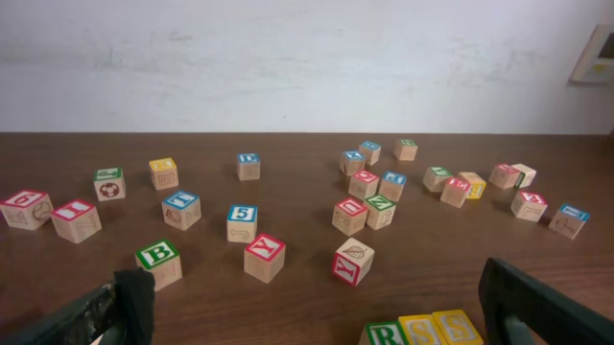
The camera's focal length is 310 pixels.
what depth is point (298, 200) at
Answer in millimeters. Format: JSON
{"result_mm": 433}
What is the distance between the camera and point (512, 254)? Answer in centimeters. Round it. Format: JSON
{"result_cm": 38}
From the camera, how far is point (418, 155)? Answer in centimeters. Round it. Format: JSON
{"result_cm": 61}
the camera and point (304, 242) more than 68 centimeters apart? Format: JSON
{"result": false}
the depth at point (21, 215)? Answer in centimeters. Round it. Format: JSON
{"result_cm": 32}
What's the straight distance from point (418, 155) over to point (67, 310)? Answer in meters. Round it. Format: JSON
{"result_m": 0.61}
